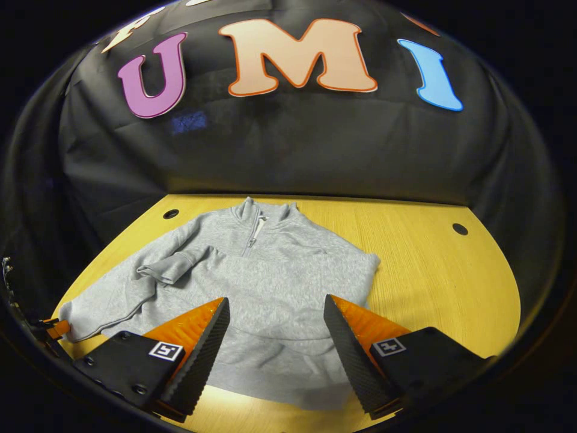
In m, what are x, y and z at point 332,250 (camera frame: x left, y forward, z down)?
(-0.081, 0.340, 0.069)

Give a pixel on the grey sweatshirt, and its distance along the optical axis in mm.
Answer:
[274, 294], 280 mm

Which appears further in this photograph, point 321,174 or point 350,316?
point 321,174

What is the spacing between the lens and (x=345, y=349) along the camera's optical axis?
8.4cm

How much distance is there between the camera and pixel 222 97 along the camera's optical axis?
0.392 metres

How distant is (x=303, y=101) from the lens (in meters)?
0.400

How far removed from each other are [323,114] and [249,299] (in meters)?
0.480

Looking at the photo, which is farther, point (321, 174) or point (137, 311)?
point (321, 174)

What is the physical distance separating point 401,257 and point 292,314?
26.9 centimetres

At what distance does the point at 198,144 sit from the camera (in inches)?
19.08

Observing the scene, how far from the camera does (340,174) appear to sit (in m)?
0.510

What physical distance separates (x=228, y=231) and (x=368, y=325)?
39.4 centimetres

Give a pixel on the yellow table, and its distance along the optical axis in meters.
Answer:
(431, 283), 0.274 meters

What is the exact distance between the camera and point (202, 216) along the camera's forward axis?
469 mm

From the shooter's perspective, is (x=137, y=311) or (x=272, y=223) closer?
(x=137, y=311)

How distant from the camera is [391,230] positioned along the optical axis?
0.425 metres

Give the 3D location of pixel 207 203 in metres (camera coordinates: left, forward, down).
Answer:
(0.262, 0.588, -0.049)

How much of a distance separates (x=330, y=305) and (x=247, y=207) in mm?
403

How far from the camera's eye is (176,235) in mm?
400
